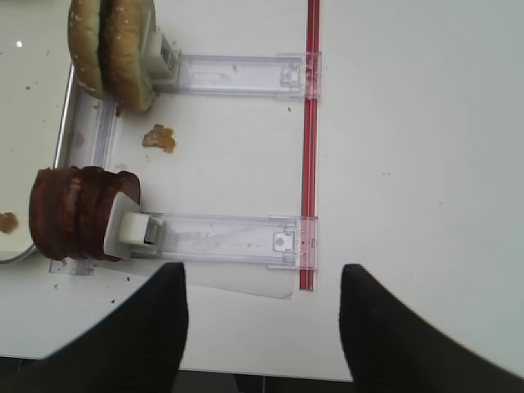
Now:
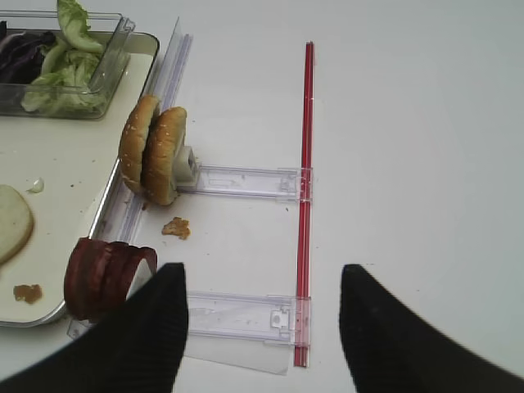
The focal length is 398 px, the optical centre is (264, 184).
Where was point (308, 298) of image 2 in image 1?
[314, 218]
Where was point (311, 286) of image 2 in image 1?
[318, 203]
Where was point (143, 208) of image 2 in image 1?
[117, 113]
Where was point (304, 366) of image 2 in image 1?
[311, 289]
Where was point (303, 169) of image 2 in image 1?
[308, 53]
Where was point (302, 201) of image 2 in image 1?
[308, 98]
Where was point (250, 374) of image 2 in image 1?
[254, 299]
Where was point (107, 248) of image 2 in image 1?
[75, 179]
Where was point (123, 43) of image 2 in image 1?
out of view
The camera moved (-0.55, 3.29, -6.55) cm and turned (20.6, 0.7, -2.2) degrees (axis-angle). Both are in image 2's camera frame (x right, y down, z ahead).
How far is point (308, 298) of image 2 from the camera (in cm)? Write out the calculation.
In image 1: (314, 218)
Lens distortion: small
Corrected for the turn = (314, 218) rotated by (-20.6, -0.7, 2.2) degrees = (310, 376)
Disparity in y = 376 − 298 = 78 px
Pixels from centre = 376 − 184 = 192 px
Depth = (focal length × move down − pixels from centre × move ahead) ÷ disparity = (398 × 3.29 − 192 × (-6.55)) ÷ 78 = (1309.42 − (-1257.6)) ÷ 78 = 2567.02 ÷ 78 = 32.9 cm
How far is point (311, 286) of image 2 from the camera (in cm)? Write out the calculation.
In image 1: (318, 203)
Lens distortion: small
Corrected for the turn = (318, 203) rotated by (-20.6, -0.7, 2.2) degrees = (314, 358)
Disparity in y = 358 − 286 = 72 px
Pixels from centre = 358 − 184 = 174 px
Depth = (focal length × move down − pixels from centre × move ahead) ÷ disparity = (398 × 3.29 − 174 × (-6.55)) ÷ 72 = (1309.42 − (-1139.7)) ÷ 72 = 2449.12 ÷ 72 = 34.0 cm
